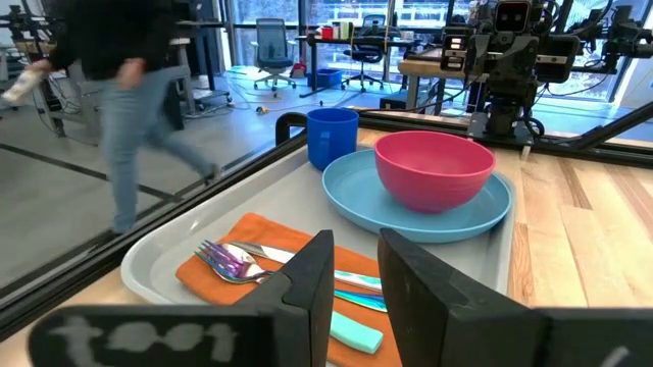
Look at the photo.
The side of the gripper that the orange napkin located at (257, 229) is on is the left.
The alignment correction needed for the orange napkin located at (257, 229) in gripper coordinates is 9.3 centimeters left and 12.2 centimeters down.
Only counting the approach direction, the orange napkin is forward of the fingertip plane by 24.6 centimeters.
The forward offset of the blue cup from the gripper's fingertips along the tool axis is 42.1 centimeters.
